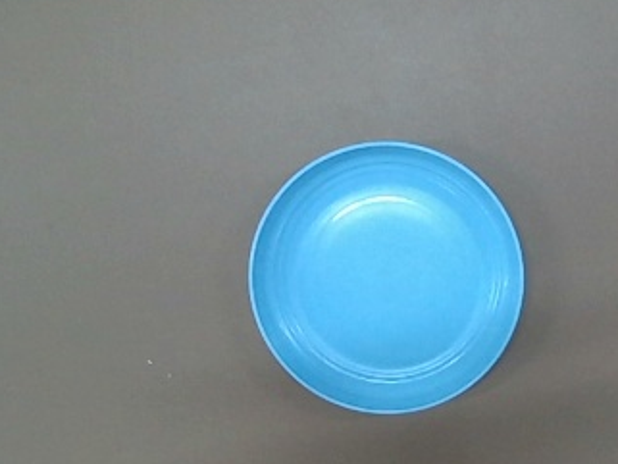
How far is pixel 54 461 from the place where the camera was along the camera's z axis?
0.610m

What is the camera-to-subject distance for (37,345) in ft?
1.986

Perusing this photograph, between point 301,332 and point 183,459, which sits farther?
point 183,459

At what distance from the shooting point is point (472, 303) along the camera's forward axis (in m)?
0.538

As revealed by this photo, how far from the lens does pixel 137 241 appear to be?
0.586 metres

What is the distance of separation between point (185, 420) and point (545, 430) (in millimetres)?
279

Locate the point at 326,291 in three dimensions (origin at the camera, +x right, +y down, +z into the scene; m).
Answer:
(0.014, 0.045, 0.556)

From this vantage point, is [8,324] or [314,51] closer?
[314,51]

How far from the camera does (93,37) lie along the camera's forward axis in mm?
580

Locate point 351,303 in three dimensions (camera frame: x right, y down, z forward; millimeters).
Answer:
(32, 53, 554)

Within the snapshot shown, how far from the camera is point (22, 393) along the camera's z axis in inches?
24.02

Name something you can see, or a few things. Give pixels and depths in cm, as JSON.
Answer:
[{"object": "blue plate", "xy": [387, 276], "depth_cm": 54.9}]

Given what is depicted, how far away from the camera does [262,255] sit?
0.548 m

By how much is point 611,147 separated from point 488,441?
9.48 inches

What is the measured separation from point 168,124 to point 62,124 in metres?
0.079

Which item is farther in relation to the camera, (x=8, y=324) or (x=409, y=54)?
(x=8, y=324)

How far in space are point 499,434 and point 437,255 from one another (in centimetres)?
14.8

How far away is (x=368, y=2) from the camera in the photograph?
1.791ft
